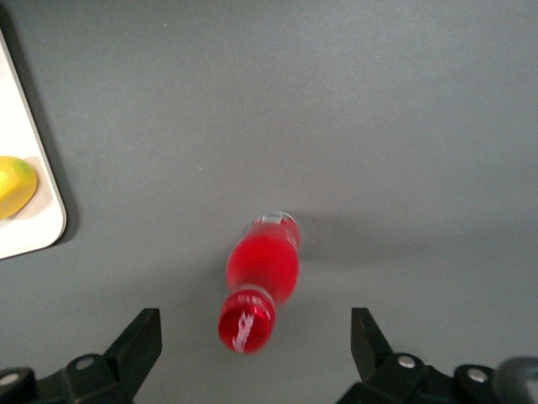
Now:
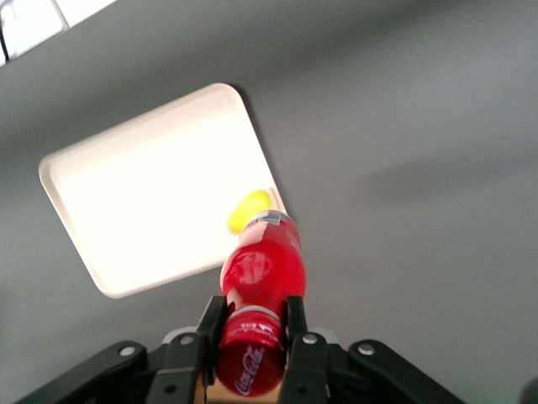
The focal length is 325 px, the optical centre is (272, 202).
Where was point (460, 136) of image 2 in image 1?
[311, 102]
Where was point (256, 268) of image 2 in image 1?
moved
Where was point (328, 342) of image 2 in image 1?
on the gripper
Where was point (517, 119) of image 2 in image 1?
[390, 84]
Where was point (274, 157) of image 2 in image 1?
[42, 110]
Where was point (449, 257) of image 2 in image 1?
[296, 288]
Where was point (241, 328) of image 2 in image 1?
moved
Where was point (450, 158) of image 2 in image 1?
[296, 134]
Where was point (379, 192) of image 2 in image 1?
[194, 177]
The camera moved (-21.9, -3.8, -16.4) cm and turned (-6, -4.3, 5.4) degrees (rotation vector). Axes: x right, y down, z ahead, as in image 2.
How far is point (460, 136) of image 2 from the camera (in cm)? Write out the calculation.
Same point in image 1: (311, 102)
Lens distortion: small
Corrected for the turn = (311, 102) rotated by (6, 4.3, -5.4) degrees = (326, 57)
Parallax in x = 326 − 460 = -134 px
Pixels from centre = 326 − 272 = 54 px
Depth = (focal length × move right − pixels from centre × move ahead) ÷ parallax = (325 × (-21.9) − 54 × (-16.4)) ÷ (-134) = (-7117.5 − (-885.6)) ÷ (-134) = -6231.9 ÷ (-134) = 46.5 cm
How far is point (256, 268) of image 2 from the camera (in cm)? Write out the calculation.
Same point in image 1: it moved, so can't triangulate
Depth ≈ 16.2 cm
